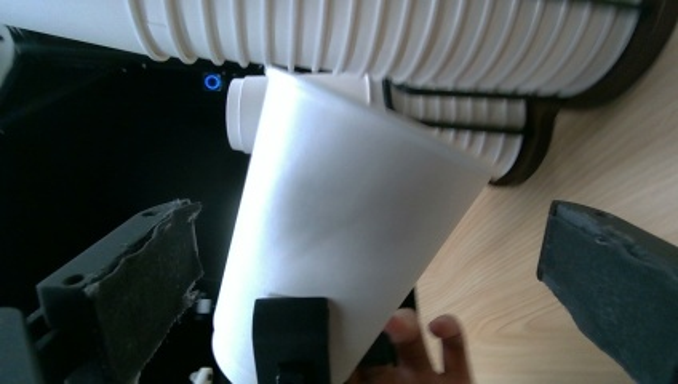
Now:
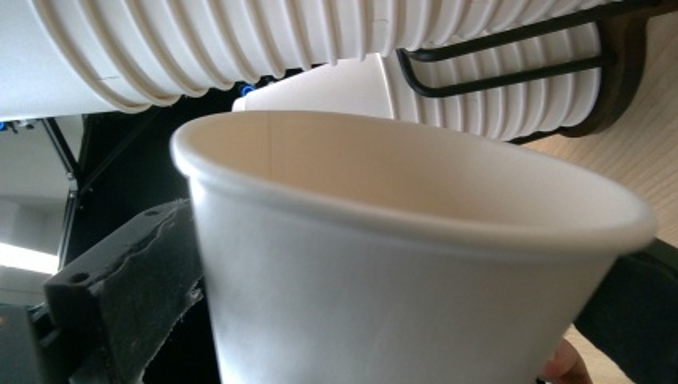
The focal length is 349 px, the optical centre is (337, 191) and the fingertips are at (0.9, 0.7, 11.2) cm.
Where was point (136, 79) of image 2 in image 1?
[178, 32]
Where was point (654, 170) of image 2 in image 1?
[538, 224]
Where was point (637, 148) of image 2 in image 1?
[534, 203]
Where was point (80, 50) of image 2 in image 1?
out of view
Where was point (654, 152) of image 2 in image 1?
[543, 209]
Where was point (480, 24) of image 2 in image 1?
[452, 77]
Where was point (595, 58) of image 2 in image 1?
[520, 130]
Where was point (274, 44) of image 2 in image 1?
[301, 40]
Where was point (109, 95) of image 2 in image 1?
[147, 39]
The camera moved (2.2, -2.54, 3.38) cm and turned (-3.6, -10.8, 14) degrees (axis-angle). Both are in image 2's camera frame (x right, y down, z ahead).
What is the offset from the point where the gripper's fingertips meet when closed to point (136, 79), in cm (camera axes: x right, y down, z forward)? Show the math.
Same point in image 1: (178, 32)
Lens distortion: small
With the camera's turn undone = (178, 32) rotated by (3.6, 10.8, -14) degrees = (215, 52)
Disparity in x = 215 - 136 = 79 px
Pixels from centre = 215 - 337 = -122 px
Depth = (focal length * move right - pixels from centre * move ahead) / disparity = (349 * 2.2 - (-122) * 3.38) / 79 = (767.8 - (-412.36)) / 79 = 1180.16 / 79 = 14.9 cm
Right of the camera = (x - centre x) * depth / focal length = (136 - 337) * 14.9 / 349 = -8.6 cm
Down from the camera = (y - centre y) * depth / focal length = (79 - 191) * 14.9 / 349 = -4.8 cm
Offset = (right, down, depth) - fingertips = (-8.6, -4.8, 14.9) - (0.9, 0.7, 11.2) = (-9.5, -5.5, 3.7) cm
Between the fingers? no
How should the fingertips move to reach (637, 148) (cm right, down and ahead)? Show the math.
Same point in image 1: (534, 203)
Lens distortion: small
With the camera's turn undone = (534, 203) rotated by (3.6, 10.8, -14) degrees = (627, 118)
Disparity in y = 118 - 148 = -30 px
Pixels from centre = 118 - 191 = -73 px
Depth = (focal length * move down - pixels from centre * move ahead) / disparity = (349 * (-2.54) - (-73) * 3.38) / (-30) = (-886.46 - (-246.74)) / (-30) = -639.72 / (-30) = 21.3 cm
Right of the camera: about 18.5 cm
Down from the camera: about -2.7 cm
Offset = (right, down, depth) - fingertips = (18.5, -2.7, 21.3) - (0.9, 0.7, 11.2) = (17.6, -3.4, 10.1) cm
Between the fingers? no
